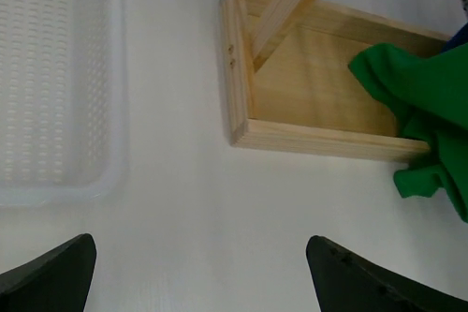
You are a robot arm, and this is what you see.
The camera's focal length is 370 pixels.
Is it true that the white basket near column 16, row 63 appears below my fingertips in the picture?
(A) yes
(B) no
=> B
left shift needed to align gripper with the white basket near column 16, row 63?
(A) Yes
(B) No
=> A
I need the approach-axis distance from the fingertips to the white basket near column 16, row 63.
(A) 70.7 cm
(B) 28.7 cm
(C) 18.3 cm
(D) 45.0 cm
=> B
